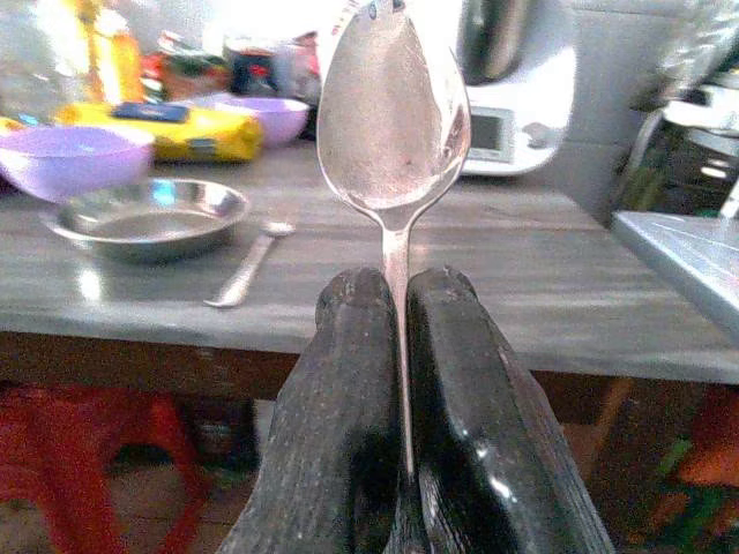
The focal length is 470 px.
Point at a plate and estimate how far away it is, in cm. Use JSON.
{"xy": [155, 219], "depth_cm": 43.6}
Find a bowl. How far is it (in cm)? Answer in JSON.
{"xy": [54, 164], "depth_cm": 42.0}
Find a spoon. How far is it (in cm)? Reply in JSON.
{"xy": [234, 289], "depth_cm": 34.4}
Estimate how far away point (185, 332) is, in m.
0.31
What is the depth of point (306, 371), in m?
0.07
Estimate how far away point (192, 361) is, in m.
0.32
